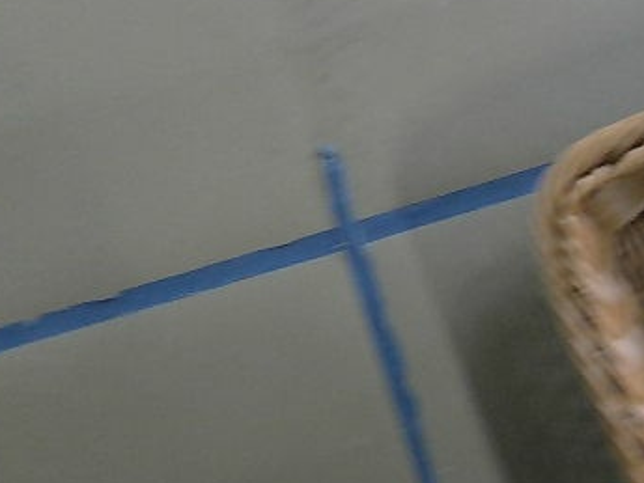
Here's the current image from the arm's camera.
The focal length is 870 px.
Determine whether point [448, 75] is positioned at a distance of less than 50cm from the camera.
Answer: yep
